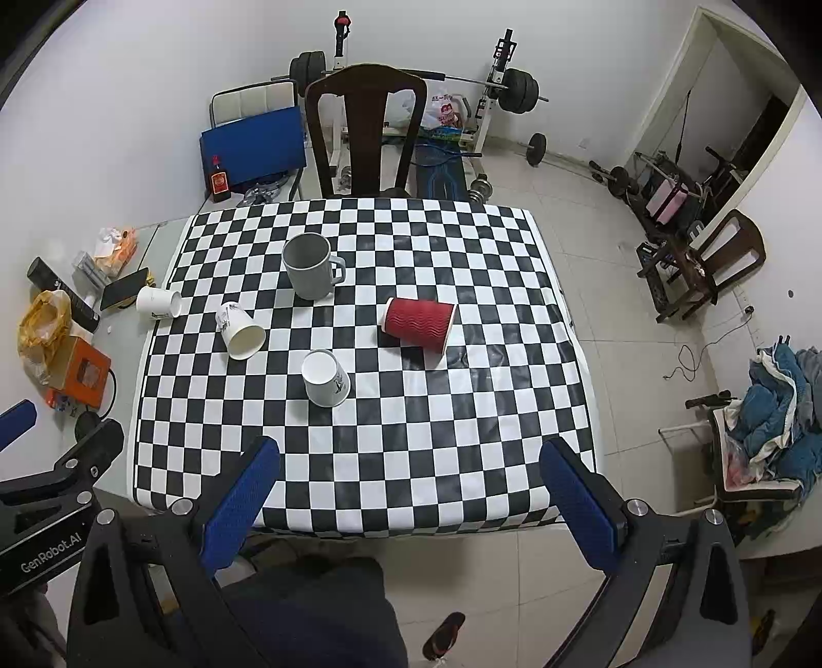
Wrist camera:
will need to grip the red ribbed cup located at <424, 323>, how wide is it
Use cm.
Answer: 8.0 cm.
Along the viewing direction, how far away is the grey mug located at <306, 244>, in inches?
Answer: 23.9 in.
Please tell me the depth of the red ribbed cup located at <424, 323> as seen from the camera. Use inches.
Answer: 22.0 in.
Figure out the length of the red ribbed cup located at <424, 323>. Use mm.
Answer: 120 mm.
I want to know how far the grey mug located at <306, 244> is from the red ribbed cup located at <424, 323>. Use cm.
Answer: 29.3 cm.
